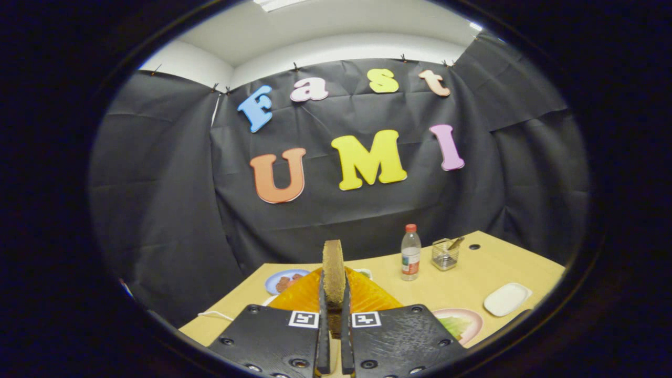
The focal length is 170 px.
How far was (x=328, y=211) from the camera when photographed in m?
0.835

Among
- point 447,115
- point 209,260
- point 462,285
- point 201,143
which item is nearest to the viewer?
point 462,285

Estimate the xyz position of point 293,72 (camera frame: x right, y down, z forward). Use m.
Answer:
(-0.320, -0.915, 0.818)

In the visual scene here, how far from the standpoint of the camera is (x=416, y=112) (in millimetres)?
821

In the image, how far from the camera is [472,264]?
0.416 metres

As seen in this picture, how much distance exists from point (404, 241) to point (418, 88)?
3.409ft

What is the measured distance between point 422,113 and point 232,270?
153.0cm

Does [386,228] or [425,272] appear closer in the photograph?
[425,272]

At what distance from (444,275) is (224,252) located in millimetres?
1049

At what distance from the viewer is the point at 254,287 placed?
19.90 inches

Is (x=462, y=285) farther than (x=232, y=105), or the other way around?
(x=232, y=105)

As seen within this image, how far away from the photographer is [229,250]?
29.60 inches

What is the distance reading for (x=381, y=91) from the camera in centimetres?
81.9

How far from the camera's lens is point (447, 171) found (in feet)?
2.678

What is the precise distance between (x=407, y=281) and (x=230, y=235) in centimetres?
91.8

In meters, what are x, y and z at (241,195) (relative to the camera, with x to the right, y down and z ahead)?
(-0.546, 0.025, 0.812)

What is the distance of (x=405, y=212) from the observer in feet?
2.718
